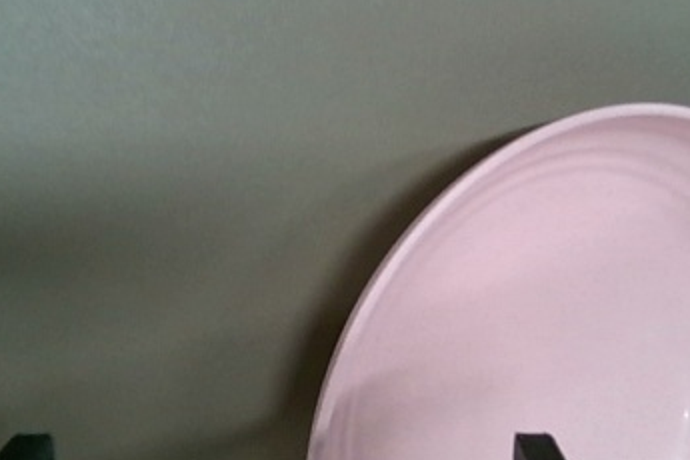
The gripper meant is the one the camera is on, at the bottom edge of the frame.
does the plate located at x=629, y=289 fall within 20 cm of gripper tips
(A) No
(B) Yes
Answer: B
